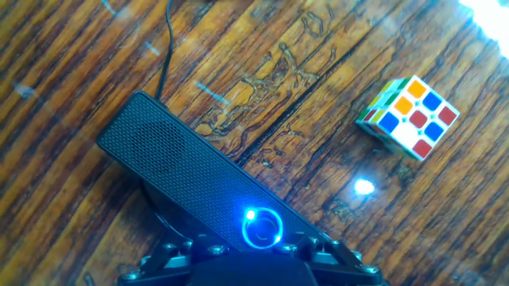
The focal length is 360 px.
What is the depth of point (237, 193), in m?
0.312
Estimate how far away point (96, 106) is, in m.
0.357
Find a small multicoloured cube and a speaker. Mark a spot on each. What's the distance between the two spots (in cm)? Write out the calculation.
Small multicoloured cube: pixel (409, 116), depth ≈ 32.0 cm
Speaker: pixel (147, 139), depth ≈ 30.2 cm
Gap in the image plane ≈ 22.8 cm
Depth gap = 32.0 - 30.2 = 1.8 cm
Straight-line distance = √(gap in the image plane² + depth gap²) = √(22.8² + 1.8²) = 22.9 cm
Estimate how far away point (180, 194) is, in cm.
30.7
